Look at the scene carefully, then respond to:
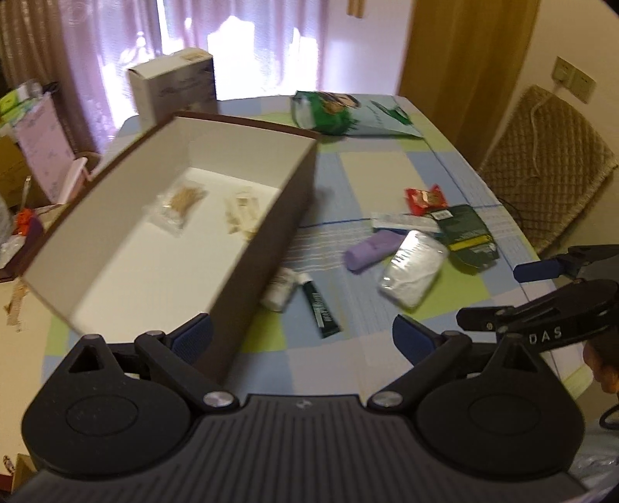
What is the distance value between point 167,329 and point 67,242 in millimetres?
172

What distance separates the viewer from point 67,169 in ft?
3.236

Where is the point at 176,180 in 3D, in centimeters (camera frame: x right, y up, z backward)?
(-22.3, 11.6, -46.0)

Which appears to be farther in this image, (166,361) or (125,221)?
(125,221)

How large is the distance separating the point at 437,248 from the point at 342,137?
343 mm

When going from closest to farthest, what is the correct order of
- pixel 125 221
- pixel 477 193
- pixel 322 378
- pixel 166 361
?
pixel 166 361
pixel 322 378
pixel 125 221
pixel 477 193

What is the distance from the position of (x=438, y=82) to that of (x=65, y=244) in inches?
38.79

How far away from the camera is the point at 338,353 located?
30.1 centimetres

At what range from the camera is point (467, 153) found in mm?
978

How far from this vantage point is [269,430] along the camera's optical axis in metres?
0.050

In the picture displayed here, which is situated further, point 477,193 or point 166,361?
point 477,193

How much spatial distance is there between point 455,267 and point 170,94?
528 millimetres

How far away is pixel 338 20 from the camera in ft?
3.313

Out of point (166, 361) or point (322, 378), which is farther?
point (322, 378)

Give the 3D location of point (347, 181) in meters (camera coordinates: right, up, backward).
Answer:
(0.074, 0.112, -0.482)

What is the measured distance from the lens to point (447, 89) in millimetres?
740

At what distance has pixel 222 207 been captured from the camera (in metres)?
0.427

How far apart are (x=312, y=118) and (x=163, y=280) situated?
0.395 metres

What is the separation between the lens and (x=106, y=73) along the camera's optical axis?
1055 mm

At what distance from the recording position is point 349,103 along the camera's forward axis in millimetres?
540

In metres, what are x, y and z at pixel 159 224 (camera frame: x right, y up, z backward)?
(-0.217, 0.033, -0.395)

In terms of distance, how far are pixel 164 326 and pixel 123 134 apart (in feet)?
1.722

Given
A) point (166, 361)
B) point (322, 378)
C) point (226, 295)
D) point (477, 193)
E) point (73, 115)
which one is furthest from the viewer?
point (73, 115)
